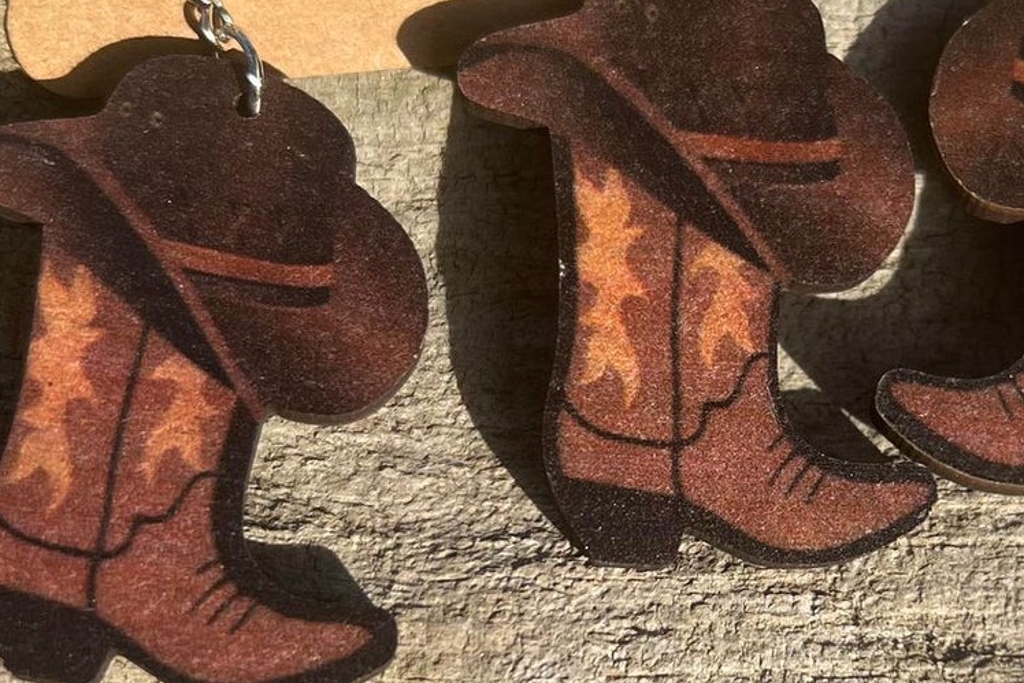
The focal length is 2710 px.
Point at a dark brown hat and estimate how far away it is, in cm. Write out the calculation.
Pixel: (225, 227)
Edges: (3, 127), (415, 353)
Size in pixels = √((415 − 3)² + (353 − 127)²) = 470 px
Actual size ≈ 3.1 cm
Distance from the camera = focal length × actual size / size in pixels = 2710 × 3.1 / 470 = 17.9 cm
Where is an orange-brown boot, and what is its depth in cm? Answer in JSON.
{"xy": [140, 520], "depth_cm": 17.1}
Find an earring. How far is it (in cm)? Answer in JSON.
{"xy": [182, 359], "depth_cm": 17.4}
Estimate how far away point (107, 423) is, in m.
0.172
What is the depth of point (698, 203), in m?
0.181
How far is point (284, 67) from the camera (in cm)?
18.9
